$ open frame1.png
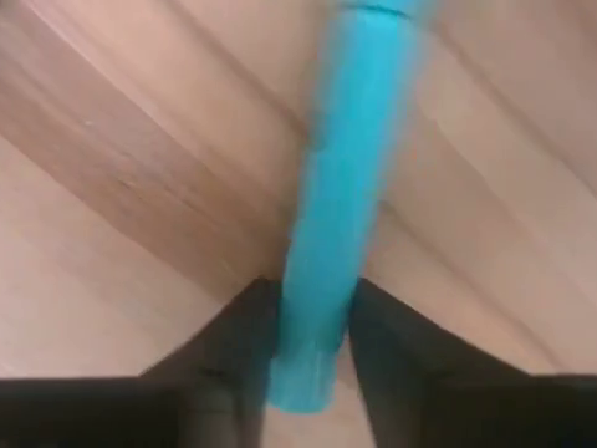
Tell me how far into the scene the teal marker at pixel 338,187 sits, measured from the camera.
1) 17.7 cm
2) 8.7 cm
2
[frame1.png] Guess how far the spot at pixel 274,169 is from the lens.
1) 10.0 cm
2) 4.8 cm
1
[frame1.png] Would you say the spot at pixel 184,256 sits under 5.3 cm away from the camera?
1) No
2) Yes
1
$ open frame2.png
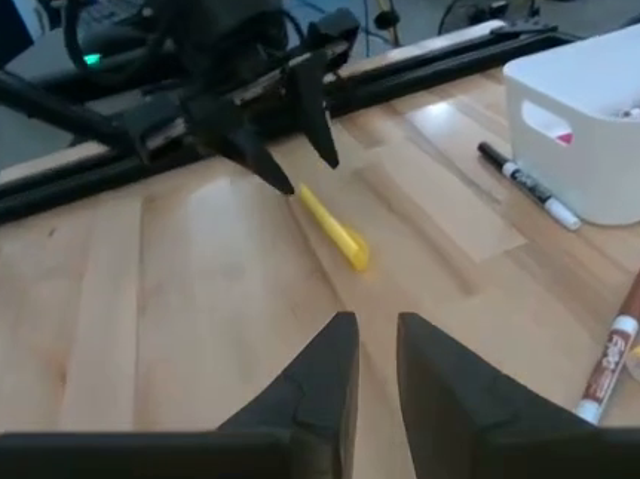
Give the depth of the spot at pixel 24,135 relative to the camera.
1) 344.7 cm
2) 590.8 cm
1
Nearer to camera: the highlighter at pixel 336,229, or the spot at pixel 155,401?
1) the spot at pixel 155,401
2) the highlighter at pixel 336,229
1
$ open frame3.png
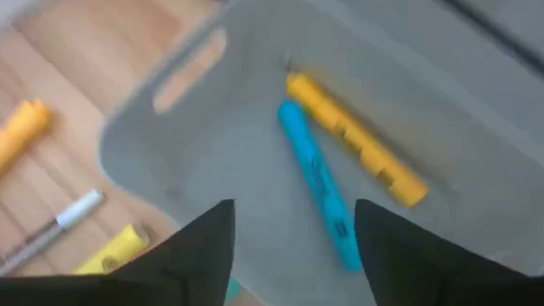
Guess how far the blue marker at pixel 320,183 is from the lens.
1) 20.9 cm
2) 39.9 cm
1
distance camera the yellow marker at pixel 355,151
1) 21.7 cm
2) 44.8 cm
1
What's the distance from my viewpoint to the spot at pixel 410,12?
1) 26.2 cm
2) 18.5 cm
1
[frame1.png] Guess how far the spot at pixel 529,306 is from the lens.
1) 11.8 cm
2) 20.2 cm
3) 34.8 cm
1
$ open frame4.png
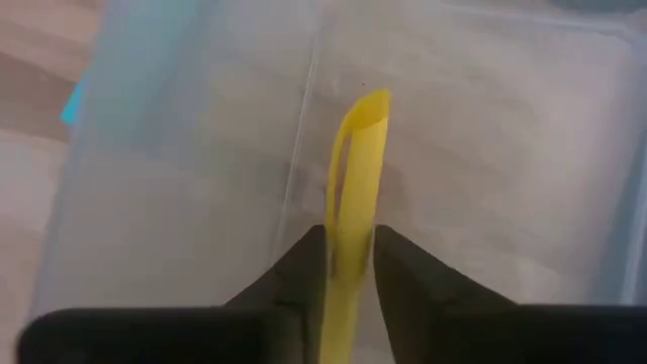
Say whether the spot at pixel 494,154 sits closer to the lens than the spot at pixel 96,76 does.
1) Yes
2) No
2
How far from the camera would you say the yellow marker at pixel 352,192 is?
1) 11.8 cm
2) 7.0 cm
1
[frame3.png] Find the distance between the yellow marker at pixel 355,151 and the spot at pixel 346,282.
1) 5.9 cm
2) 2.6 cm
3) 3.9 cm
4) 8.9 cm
4
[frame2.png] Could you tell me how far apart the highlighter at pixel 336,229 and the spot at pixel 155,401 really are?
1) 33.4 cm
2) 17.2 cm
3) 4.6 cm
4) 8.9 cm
2
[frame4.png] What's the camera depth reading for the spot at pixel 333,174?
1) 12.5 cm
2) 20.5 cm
1
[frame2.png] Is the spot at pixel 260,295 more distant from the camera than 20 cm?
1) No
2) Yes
2
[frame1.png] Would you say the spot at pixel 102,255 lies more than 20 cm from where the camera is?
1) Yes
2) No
2
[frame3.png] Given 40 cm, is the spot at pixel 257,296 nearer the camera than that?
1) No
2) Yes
2
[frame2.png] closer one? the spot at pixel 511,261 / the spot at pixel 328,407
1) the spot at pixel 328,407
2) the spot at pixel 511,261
1
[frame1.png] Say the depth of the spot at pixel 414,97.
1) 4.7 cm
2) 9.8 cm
2
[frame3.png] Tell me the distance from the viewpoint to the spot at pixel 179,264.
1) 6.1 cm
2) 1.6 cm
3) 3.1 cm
1
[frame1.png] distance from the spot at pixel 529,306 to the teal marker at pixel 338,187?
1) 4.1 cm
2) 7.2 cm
2
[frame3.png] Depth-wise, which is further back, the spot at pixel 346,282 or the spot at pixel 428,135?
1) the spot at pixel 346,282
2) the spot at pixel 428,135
1
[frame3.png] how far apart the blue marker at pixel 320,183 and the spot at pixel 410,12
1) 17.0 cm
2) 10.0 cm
1
